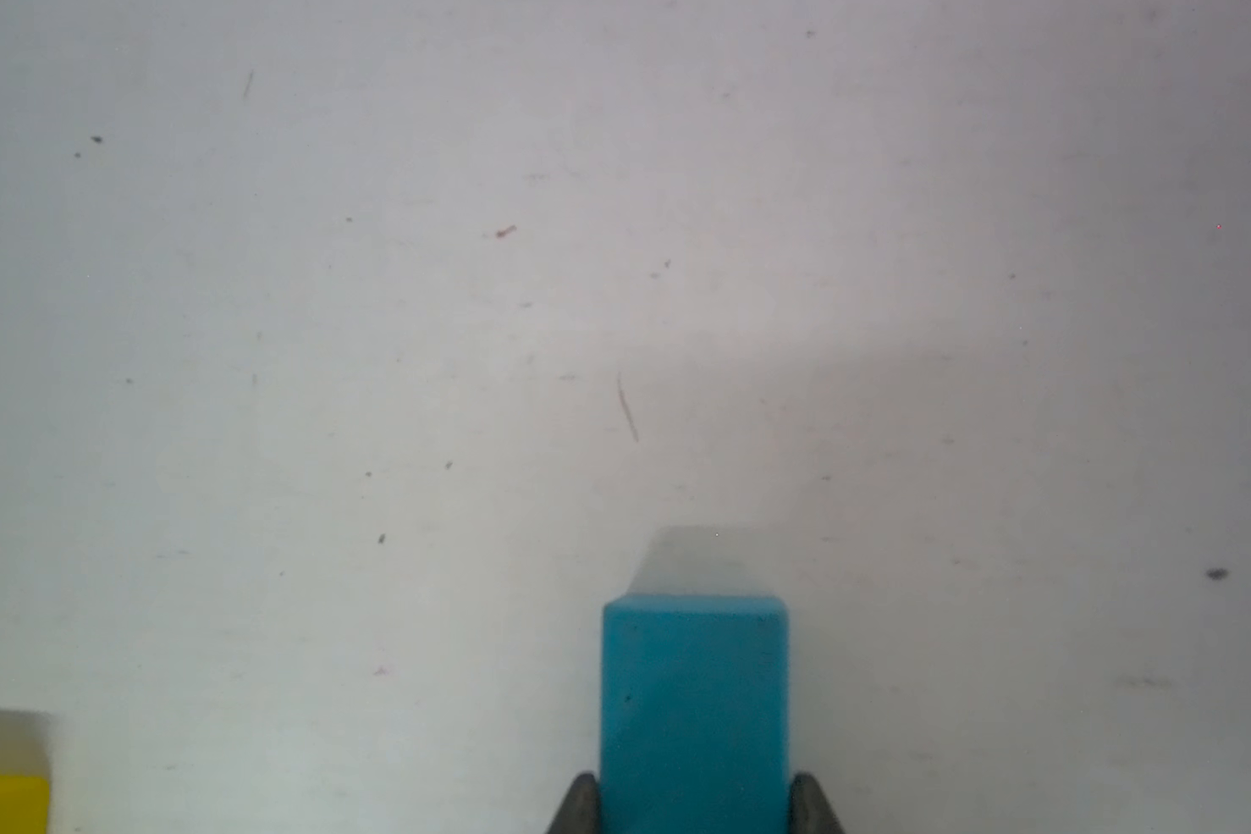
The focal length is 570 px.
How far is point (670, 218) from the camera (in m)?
0.104
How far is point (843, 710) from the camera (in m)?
0.097
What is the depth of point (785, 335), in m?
0.101
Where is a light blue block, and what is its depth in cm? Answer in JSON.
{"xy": [692, 692], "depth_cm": 8.3}
